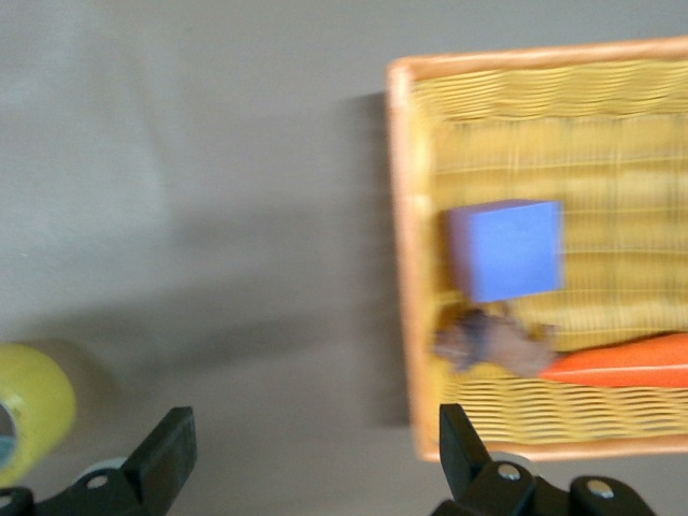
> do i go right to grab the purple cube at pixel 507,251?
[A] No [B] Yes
B
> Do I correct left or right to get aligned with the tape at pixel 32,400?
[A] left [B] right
A
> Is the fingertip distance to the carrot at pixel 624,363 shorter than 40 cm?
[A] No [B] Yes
B
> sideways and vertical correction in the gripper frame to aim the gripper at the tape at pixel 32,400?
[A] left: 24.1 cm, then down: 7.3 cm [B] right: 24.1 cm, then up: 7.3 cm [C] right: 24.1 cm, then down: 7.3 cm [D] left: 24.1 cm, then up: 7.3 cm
A
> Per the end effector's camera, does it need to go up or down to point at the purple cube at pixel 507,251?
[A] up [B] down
A
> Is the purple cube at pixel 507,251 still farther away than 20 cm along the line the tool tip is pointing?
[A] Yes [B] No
B
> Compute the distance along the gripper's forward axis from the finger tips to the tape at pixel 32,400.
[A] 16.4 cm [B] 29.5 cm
A
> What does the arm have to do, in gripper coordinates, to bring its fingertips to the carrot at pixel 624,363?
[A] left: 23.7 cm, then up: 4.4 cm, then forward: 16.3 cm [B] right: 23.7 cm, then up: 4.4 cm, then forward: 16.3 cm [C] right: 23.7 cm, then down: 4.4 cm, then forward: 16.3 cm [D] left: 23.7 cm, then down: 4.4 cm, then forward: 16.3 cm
C
